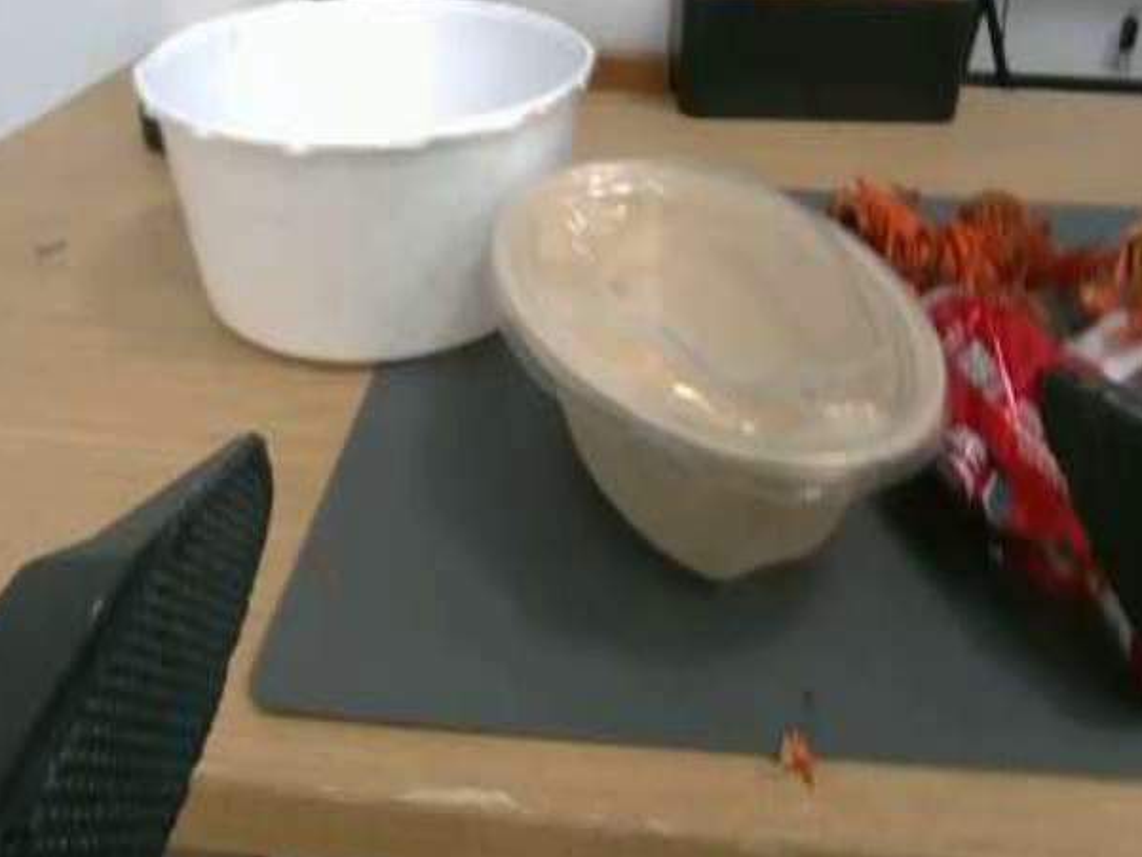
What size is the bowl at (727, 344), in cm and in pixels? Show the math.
Real size ≈ 17.5 cm
Edges: (615, 162), (837, 523)
Size in pixels = √((837 - 615)² + (523 - 162)²) = 424 px
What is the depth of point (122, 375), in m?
0.430
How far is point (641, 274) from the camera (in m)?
0.403
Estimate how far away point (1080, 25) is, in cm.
275.9
